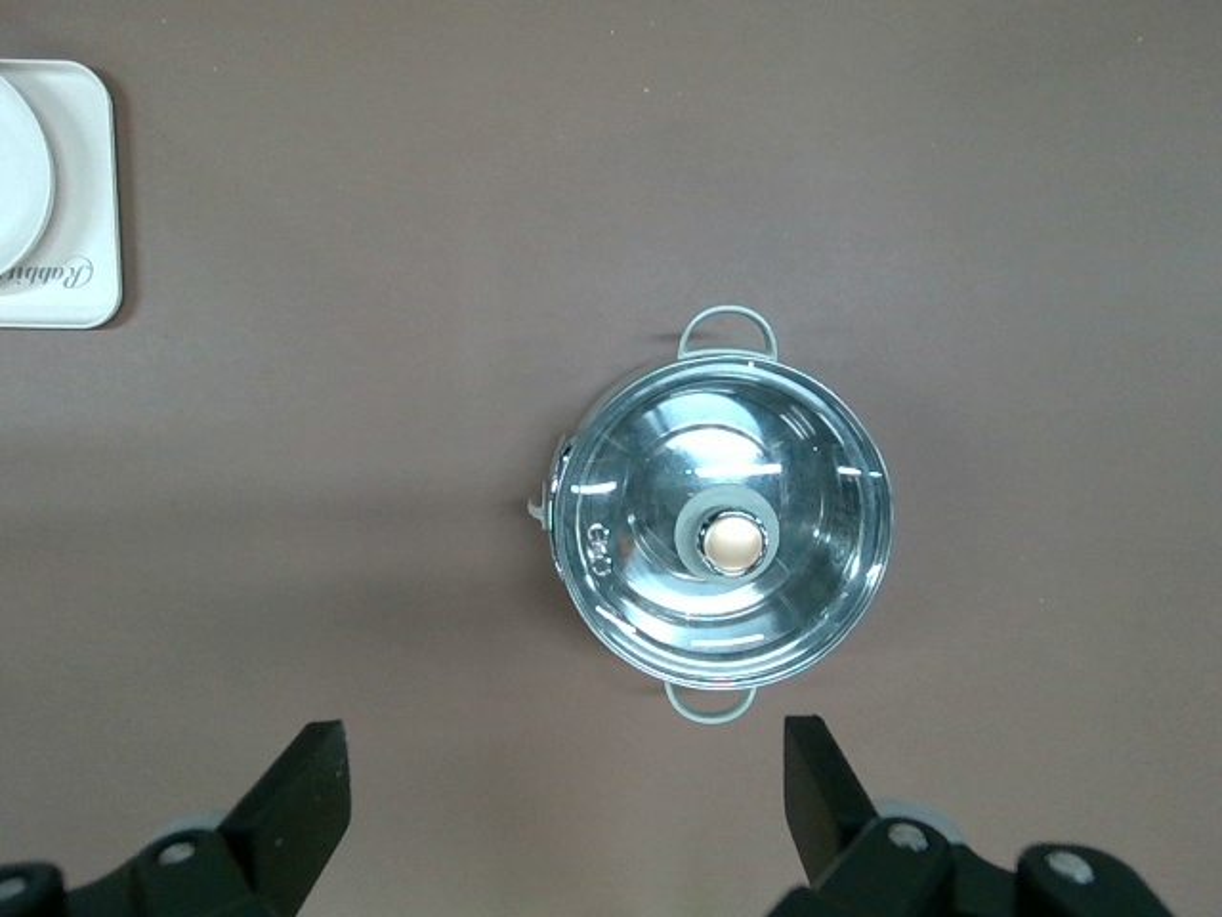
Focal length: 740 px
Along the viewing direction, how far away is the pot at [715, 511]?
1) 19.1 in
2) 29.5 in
1) 19.1 in
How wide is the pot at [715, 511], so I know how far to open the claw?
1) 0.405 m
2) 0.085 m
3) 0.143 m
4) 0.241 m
4) 0.241 m
